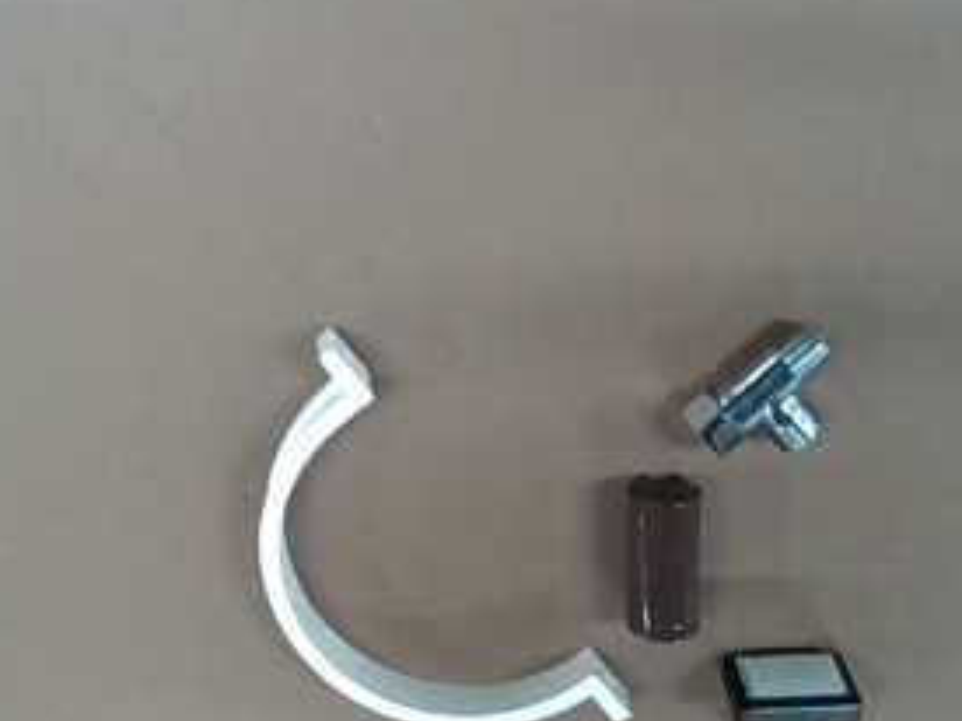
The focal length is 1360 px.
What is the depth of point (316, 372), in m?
0.531
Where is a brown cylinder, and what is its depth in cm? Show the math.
Pixel: (662, 502)
Edges: (664, 474), (664, 642)
Size in pixels = 642 − 474 = 168 px
True size ≈ 6.6 cm
Distance from the camera = focal length × true size ÷ size in pixels = 1360 × 6.6 ÷ 168 = 53.4 cm
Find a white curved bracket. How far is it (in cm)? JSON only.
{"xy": [428, 705], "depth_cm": 55.4}
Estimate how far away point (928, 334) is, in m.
0.529
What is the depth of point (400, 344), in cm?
52.8
